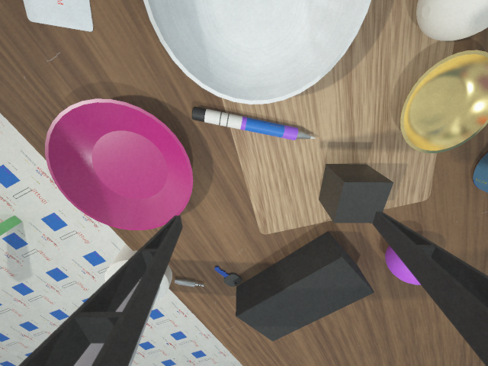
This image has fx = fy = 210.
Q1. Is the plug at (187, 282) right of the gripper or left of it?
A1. left

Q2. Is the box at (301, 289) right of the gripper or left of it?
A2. right

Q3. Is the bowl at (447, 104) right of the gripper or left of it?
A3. right

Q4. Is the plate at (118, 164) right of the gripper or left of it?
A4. left

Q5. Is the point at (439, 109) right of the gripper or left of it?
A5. right

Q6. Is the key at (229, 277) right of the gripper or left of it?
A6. left

